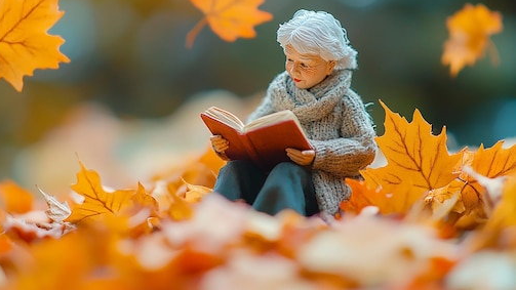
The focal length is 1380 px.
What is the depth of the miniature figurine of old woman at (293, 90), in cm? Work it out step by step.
Opposite edges: (303, 9), (303, 215)
True size ≈ 10.4 cm
Size in the image = 215 - 9 = 206 px
Distance = focal length × true size / size in the image = 1380 × 10.4 / 206 = 69.7 cm
